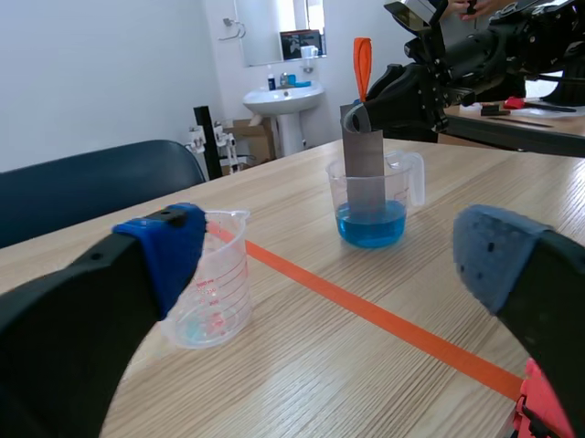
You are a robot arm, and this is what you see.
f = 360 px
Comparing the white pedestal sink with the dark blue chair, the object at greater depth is the white pedestal sink.
